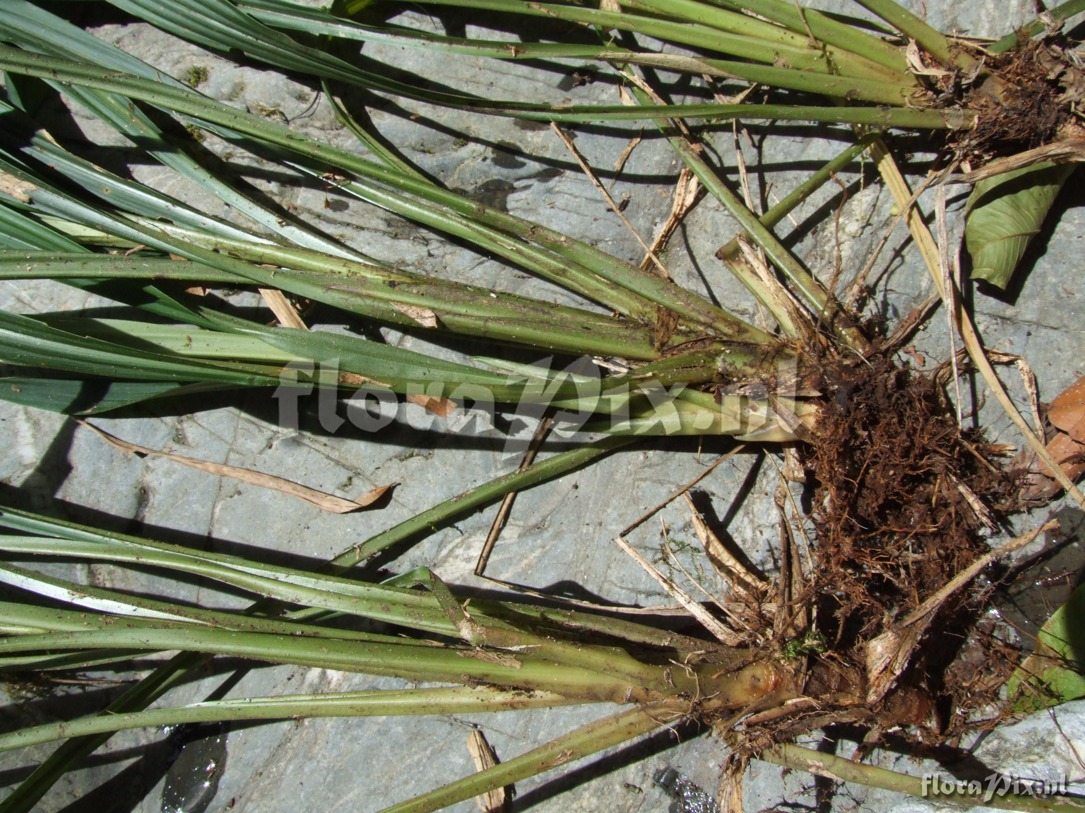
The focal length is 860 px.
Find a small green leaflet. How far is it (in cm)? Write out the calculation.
Location: (1009, 217)
Edges: (972, 277), (1046, 162)
Apparent size = √((1046 - 972)² + (277 - 162)²) = 137 px
True size ≈ 5.7 cm
Depth = focal length × true size / apparent size = 860 × 5.7 / 137 = 35.8 cm
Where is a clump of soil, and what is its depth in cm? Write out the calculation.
Location: (895, 557)
Edges: (882, 730), (905, 369)
Apparent size = √((905 - 882)² + (730 - 369)²) = 362 px
True size ≈ 15.0 cm
Depth = focal length × true size / apparent size = 860 × 15.0 / 362 = 35.6 cm
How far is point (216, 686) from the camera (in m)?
0.41
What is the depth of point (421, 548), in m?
0.41
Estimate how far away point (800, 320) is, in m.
0.37
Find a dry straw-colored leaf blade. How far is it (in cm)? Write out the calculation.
Location: (252, 476)
Edges: (76, 422), (371, 504)
Apparent size = √((371 - 76)² + (504 - 422)²) = 306 px
True size ≈ 14.6 cm
Depth = focal length × true size / apparent size = 860 × 14.6 / 306 = 41.0 cm
